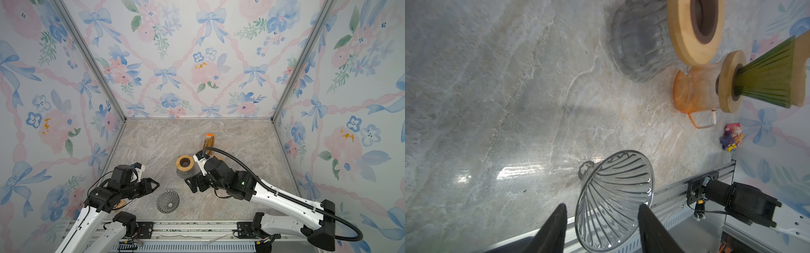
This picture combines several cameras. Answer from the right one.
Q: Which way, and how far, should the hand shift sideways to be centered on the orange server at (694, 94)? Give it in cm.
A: The side-to-side move that centers the gripper on the orange server at (694, 94) is 18.2 cm to the right.
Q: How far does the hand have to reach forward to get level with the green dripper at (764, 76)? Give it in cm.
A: For the fingertips to be even with the green dripper at (764, 76), the arm must advance 15.1 cm.
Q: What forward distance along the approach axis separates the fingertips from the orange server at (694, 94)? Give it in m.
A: Along the gripper's pointing direction, the orange server at (694, 94) lies ahead of the fingertips by 0.216 m.
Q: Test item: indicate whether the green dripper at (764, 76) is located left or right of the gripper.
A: In this image, the green dripper at (764, 76) sits on the gripper's right.
